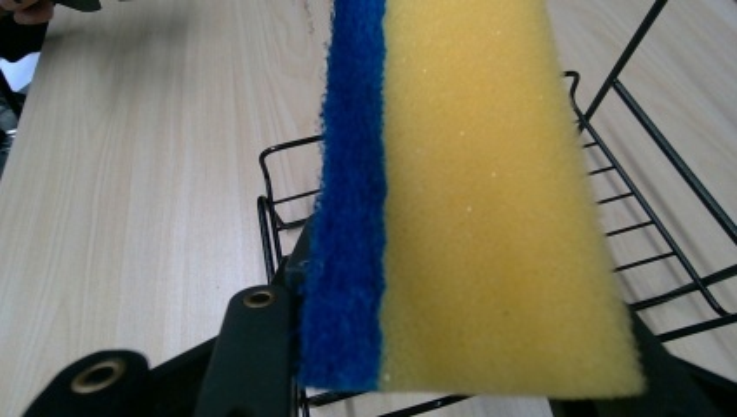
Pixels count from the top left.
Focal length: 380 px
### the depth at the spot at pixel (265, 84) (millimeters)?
315mm

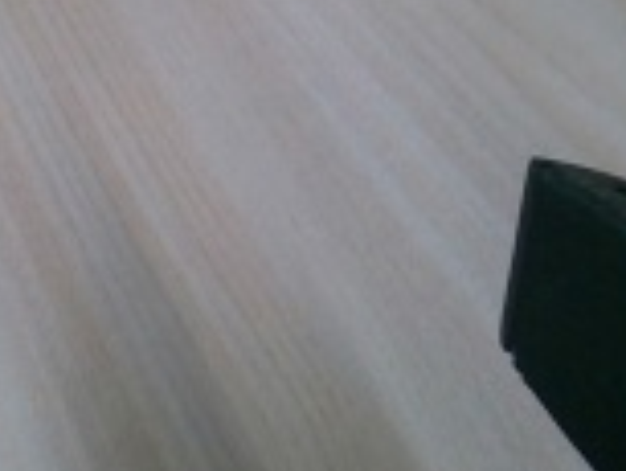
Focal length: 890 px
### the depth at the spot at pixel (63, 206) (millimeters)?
154mm

